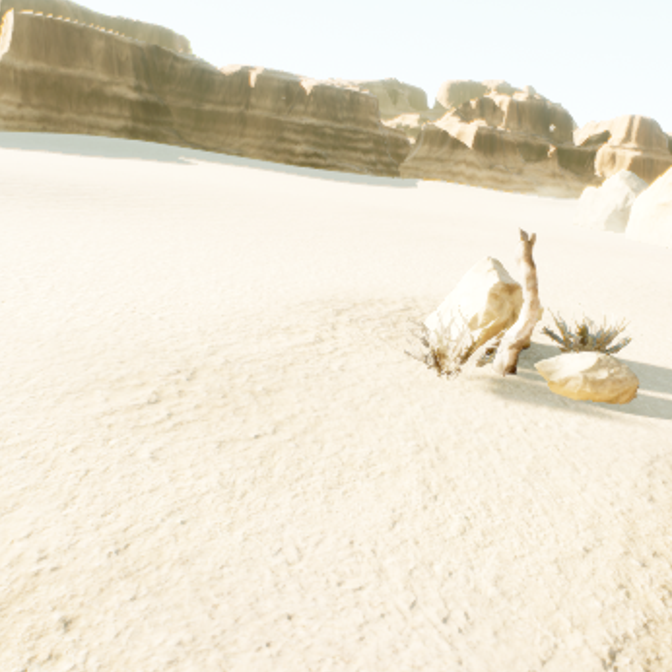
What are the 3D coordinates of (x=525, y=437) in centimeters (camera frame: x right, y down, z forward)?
(244, 131, 765)

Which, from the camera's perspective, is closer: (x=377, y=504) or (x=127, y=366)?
(x=377, y=504)

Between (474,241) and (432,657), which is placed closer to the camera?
(432,657)

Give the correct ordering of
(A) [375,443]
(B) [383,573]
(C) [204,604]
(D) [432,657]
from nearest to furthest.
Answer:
(D) [432,657]
(C) [204,604]
(B) [383,573]
(A) [375,443]

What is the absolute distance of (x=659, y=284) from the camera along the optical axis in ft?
71.5

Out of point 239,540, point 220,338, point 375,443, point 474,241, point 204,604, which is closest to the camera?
point 204,604

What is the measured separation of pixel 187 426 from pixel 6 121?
87.6 metres

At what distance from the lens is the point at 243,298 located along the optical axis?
533 inches

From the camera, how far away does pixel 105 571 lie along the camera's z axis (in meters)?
4.80

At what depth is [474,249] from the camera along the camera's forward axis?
25.9m

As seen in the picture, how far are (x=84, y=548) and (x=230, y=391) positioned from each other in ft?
11.6

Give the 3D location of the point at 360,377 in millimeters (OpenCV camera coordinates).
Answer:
(412, 638, 9328)

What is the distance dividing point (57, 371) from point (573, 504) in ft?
21.8

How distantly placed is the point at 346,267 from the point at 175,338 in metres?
8.89

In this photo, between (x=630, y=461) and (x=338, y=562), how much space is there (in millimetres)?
4194

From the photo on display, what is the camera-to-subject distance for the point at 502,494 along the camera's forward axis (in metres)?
6.25

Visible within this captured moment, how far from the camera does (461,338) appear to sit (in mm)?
9953

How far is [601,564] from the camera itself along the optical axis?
517cm

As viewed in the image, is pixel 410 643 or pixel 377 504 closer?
pixel 410 643

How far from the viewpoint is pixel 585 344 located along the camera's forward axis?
1064cm

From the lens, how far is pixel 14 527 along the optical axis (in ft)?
17.3

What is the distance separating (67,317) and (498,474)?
781 centimetres

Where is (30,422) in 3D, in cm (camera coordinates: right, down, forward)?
(-323, 94, 712)
